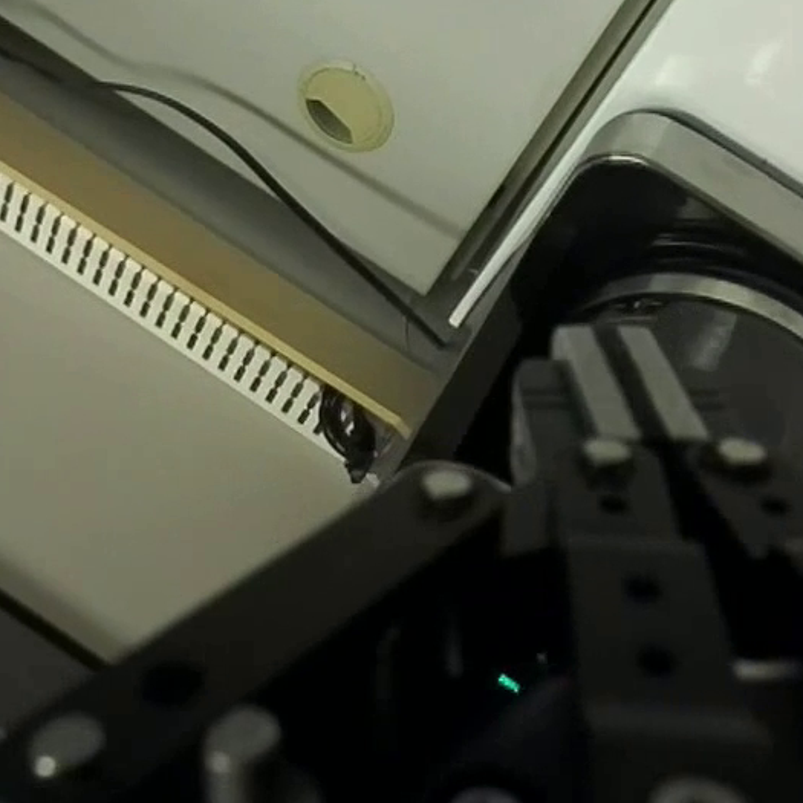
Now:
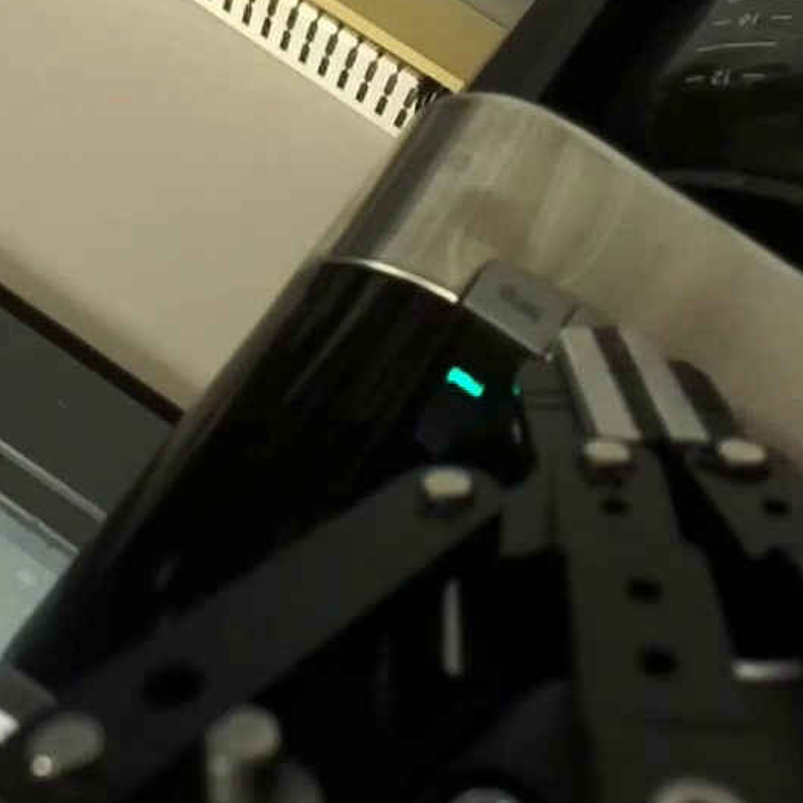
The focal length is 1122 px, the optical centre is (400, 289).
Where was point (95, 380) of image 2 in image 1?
[48, 649]
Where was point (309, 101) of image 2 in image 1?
[226, 402]
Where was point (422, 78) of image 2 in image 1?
[323, 385]
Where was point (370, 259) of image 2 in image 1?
hidden
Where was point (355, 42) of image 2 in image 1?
[268, 355]
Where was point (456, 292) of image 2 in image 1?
hidden
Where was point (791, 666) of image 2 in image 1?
on the gripper
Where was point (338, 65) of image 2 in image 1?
[253, 373]
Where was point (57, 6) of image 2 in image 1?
[15, 322]
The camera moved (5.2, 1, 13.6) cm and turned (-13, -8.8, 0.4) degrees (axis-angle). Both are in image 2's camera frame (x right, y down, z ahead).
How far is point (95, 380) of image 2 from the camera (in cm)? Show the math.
Same point in image 1: (48, 649)
Lens distortion: small
Corrected for the turn = (48, 649) rotated by (13, 8.8, -0.4) degrees = (243, 377)
Disparity in x = 243 - 95 = 148 px
Pixels from centre = 243 - 400 = -157 px
Depth = (focal length * move right - pixels from centre * move ahead) / disparity = (1122 * 5.2 - (-157) * 13.6) / 148 = (5834.4 - (-2135.2)) / 148 = 7969.6 / 148 = 53.8 cm
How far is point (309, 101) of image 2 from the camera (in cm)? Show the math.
Same point in image 1: (226, 402)
Lens distortion: small
Corrected for the turn = (226, 402) rotated by (13, 8.8, -0.4) degrees = (400, 147)
Disparity in x = 400 - 309 = 91 px
Pixels from centre = 400 - 400 = 0 px
Depth = (focal length * move right - pixels from centre * move ahead) / disparity = (1122 * 5.2 - 0 * 13.6) / 91 = (5834.4 - 0) / 91 = 5834.4 / 91 = 64.1 cm
